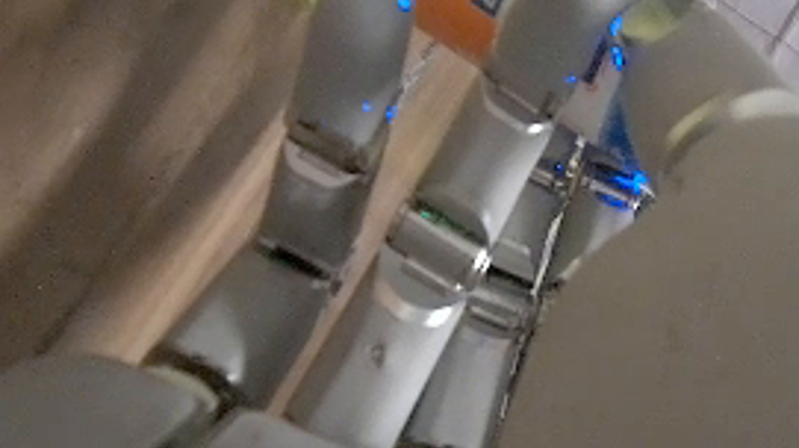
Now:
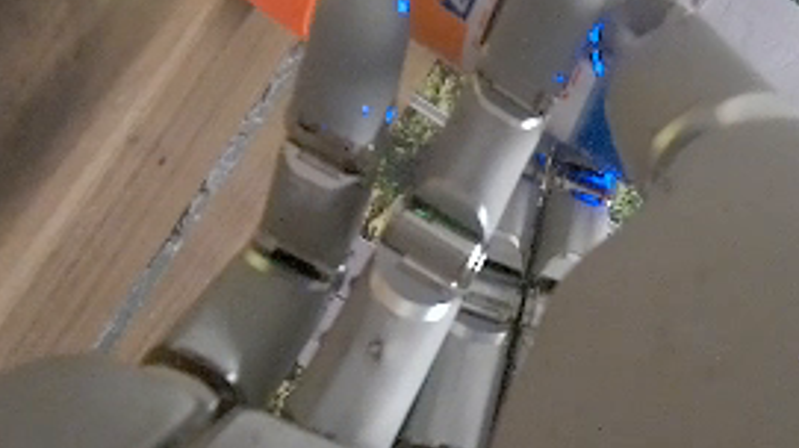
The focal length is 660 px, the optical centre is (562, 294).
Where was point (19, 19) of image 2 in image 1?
[217, 38]
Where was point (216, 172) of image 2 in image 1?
hidden
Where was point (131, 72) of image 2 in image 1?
hidden
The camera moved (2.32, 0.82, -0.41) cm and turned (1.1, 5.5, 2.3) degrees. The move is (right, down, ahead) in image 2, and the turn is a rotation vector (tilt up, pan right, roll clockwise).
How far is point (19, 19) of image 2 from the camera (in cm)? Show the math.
Same point in image 1: (217, 38)
Lens distortion: small, but non-square pixels can throw off triangulation
Depth ≈ 12.8 cm
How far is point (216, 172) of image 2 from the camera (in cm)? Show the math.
Same point in image 1: hidden, so can't triangulate
Depth ≈ 25.3 cm
